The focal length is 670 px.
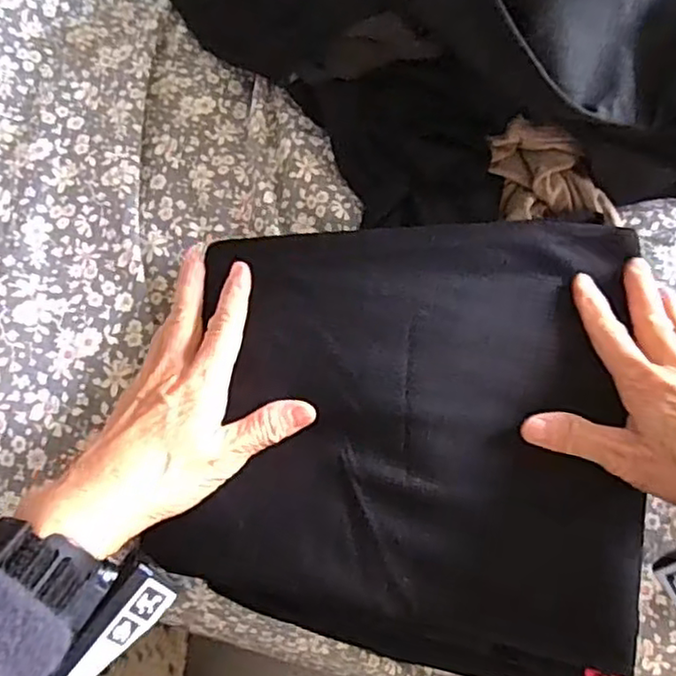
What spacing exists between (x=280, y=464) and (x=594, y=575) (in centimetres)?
18.0

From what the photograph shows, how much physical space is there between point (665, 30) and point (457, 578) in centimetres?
33.4

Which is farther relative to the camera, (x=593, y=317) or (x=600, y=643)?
(x=593, y=317)

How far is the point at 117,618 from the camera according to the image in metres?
0.332

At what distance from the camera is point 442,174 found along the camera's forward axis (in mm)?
435

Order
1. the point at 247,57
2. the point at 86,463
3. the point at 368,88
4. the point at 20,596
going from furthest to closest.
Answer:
the point at 247,57 > the point at 368,88 > the point at 86,463 > the point at 20,596

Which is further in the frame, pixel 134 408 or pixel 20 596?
pixel 134 408

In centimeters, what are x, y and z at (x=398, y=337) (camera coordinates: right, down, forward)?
(3.6, 0.0, 38.9)

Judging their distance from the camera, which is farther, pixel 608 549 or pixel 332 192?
pixel 332 192

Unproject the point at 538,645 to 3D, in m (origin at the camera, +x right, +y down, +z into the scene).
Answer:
(0.104, 0.159, 0.343)

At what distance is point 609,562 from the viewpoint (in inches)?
14.04

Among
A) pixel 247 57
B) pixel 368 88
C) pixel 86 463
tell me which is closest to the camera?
pixel 86 463

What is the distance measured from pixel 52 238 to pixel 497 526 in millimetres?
326

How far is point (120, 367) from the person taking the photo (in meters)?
0.415

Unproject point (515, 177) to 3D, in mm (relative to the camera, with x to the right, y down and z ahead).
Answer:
(121, -109, 447)

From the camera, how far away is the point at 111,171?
0.453m

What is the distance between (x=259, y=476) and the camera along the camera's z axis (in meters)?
0.372

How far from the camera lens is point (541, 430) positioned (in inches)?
14.26

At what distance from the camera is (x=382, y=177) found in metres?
0.444

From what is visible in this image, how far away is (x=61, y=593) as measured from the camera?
0.981 ft

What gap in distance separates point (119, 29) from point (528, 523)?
1.520ft

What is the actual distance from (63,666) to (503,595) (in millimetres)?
219

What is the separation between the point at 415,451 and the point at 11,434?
0.767 feet
